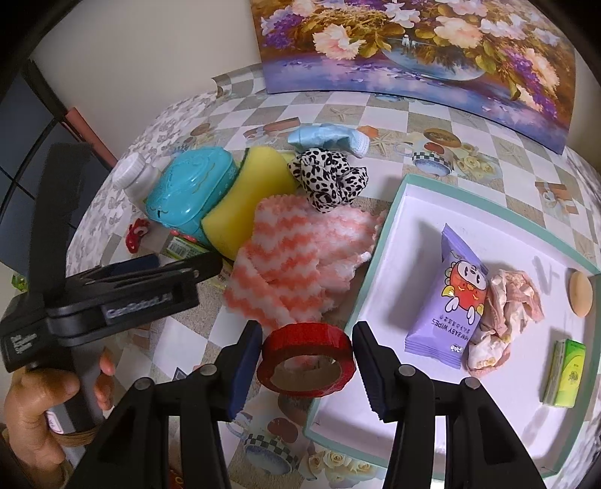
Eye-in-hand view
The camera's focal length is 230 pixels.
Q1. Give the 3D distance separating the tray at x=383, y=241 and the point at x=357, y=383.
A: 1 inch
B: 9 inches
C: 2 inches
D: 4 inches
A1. D

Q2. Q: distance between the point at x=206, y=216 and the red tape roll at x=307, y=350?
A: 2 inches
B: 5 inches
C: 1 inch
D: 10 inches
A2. B

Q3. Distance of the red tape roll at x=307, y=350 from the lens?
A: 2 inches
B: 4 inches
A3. B

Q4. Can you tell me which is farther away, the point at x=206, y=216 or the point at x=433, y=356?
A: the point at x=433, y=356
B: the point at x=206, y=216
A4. B

